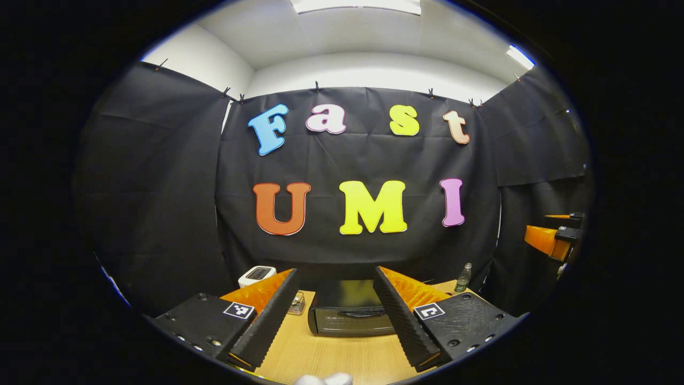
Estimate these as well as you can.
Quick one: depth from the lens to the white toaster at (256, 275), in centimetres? 53.6 cm
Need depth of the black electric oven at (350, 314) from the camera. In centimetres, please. 32.4 cm
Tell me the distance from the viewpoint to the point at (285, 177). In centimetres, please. 80.0 cm
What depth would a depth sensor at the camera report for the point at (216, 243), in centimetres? 68.3 cm
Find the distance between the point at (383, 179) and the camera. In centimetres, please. 79.0 cm
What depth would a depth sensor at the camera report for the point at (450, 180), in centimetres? 74.4 cm
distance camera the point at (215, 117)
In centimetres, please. 67.2 cm
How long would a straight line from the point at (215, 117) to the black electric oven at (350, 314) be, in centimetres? 116.8 cm
